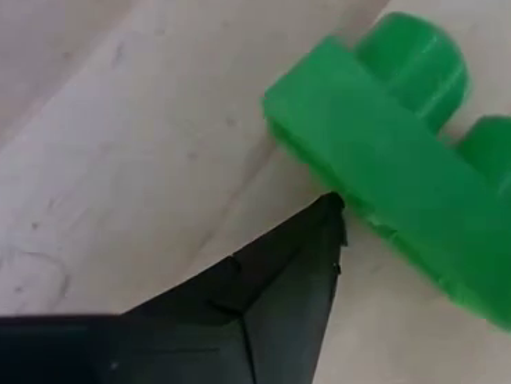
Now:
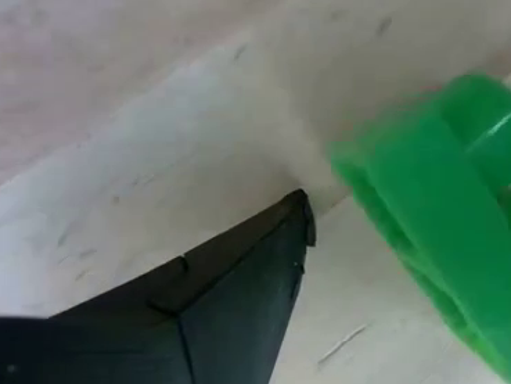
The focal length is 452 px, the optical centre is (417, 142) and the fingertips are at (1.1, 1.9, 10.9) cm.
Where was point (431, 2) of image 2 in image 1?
out of view
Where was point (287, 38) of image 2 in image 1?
[161, 26]
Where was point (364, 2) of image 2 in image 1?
out of view
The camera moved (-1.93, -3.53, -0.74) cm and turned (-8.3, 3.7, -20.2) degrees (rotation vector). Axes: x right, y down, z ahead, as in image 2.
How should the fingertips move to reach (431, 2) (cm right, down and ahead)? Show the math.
Same point in image 1: out of view, so can't triangulate
Depth: about 10.3 cm
Right of the camera = (x - centre x) * depth / focal length = (431 - 417) * 10.3 / 452 = 0.3 cm
Down from the camera = (y - centre y) * depth / focal length = (2 - 142) * 10.3 / 452 = -3.2 cm
From the fingertips = (right, down, depth) - fingertips = (0.3, -3.2, 10.3) - (1.1, 1.9, 10.9) = (-0.8, -5.1, -0.6) cm
If I closed now, would that point be between the fingertips? no
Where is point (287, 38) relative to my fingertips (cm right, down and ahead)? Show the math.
Same point in image 1: (161, 26)
Lens distortion: small
With the camera's turn undone = (161, 26) rotated by (8.3, -3.7, 20.2) degrees = (178, -149)
Shift in y = -149 - 38 = -187 px
Pixels from centre = -149 - 142 = -291 px
Depth = (focal length * move down - pixels from centre * move ahead) / shift = (452 * (-3.53) - (-291) * (-0.74)) / (-187) = (-1595.56 - 215.34) / (-187) = -1810.9 / (-187) = 9.7 cm
Right of the camera = (x - centre x) * depth / focal length = (287 - 417) * 9.7 / 452 = -2.8 cm
Down from the camera = (y - centre y) * depth / focal length = (38 - 142) * 9.7 / 452 = -2.2 cm
From the fingertips = (right, down, depth) - fingertips = (-2.8, -2.2, 9.7) - (1.1, 1.9, 10.9) = (-3.9, -4.1, -1.2) cm
If I closed now, would that point be between the fingertips? no
